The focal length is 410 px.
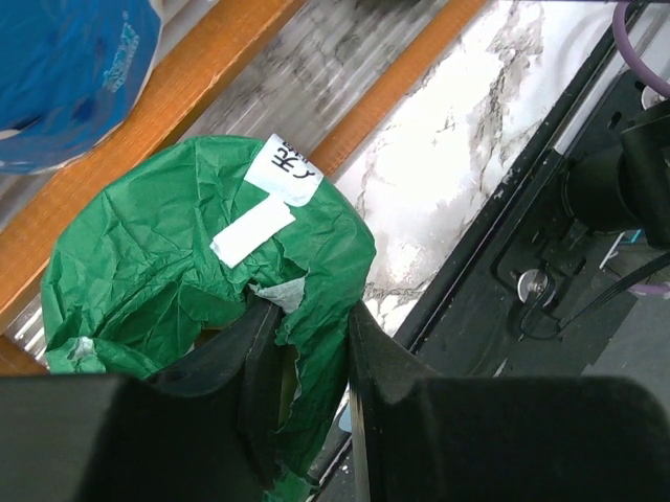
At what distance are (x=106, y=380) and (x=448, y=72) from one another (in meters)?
0.334

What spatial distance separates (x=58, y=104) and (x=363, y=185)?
21.9cm

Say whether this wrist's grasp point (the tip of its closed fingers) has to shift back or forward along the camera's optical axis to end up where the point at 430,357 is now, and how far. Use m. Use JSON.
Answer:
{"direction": "forward", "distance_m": 0.165}

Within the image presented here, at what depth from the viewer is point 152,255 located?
0.113 metres

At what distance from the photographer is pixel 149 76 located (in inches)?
5.45

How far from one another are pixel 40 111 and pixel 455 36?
27.2cm

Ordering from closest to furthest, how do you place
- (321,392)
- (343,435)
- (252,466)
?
(252,466) → (321,392) → (343,435)

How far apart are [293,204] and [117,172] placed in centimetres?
6.5

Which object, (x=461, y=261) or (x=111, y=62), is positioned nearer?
(x=111, y=62)

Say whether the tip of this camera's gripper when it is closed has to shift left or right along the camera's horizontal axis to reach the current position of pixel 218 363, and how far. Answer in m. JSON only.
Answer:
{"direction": "left", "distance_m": 0.018}

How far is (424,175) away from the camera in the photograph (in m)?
0.312

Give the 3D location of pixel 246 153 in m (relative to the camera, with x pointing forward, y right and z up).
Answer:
(0.117, -0.026, 0.030)

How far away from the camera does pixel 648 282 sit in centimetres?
32.4

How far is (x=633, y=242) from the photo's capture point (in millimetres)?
326

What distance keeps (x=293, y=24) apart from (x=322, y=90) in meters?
0.053

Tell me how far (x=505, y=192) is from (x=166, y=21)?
0.864ft

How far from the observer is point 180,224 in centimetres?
11.5

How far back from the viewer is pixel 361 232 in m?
0.124

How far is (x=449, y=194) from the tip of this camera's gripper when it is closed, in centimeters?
20.0

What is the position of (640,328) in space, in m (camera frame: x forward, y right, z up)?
(0.326, 0.243, -0.059)

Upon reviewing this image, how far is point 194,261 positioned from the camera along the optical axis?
0.383 feet

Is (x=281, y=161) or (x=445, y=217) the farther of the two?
(x=445, y=217)

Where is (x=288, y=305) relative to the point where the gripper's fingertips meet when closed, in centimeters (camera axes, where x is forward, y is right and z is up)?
(-3.1, -0.8, 0.4)

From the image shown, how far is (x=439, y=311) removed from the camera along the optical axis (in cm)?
31.7

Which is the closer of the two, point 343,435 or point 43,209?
point 43,209

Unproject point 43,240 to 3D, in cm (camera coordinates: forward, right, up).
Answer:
(13.6, -9.9, 0.5)

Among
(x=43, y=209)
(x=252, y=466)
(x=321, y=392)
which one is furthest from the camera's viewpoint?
(x=43, y=209)
